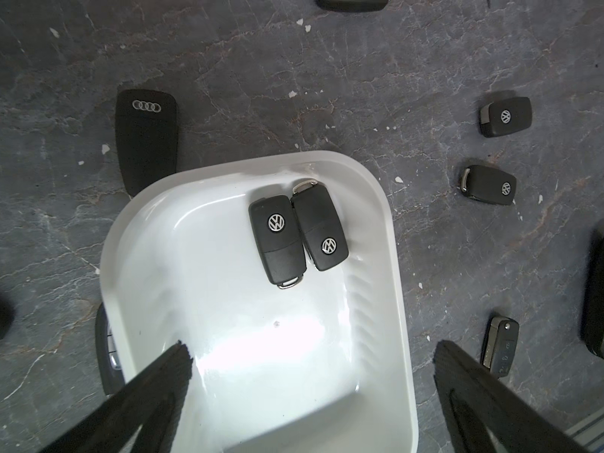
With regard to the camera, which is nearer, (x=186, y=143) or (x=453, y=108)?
(x=186, y=143)

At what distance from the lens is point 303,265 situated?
0.660 feet

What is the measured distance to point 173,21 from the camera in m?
0.17

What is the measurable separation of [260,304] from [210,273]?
46mm

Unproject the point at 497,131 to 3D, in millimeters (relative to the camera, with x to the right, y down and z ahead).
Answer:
(205, -93, 253)

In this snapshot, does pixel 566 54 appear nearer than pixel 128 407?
No

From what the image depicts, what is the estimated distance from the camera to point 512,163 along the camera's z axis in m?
0.28

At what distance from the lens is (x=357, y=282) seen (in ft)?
0.71

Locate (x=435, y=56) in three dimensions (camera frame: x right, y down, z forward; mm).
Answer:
(131, -157, 238)

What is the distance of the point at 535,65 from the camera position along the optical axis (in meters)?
0.28

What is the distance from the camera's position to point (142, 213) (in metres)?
0.14

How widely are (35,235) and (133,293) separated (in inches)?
3.37

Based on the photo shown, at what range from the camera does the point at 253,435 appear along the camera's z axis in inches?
8.75

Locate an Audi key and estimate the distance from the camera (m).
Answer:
(147, 137), 0.163 m

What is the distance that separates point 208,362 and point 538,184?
405 millimetres

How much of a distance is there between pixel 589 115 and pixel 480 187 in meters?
0.23

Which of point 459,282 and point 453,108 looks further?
point 459,282

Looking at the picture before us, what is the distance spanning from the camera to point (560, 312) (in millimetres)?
334
